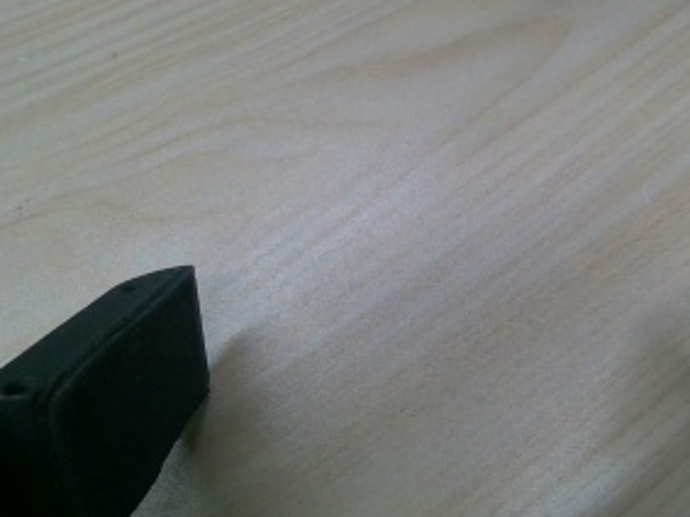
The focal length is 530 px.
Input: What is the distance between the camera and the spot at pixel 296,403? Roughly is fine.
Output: 4 in
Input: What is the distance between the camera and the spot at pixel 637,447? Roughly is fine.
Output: 3 in
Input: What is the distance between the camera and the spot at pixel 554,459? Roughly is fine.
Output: 4 in
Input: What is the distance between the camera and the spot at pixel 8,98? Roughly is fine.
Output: 6 in
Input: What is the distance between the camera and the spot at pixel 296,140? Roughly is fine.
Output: 5 in
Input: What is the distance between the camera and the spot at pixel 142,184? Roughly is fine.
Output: 5 in
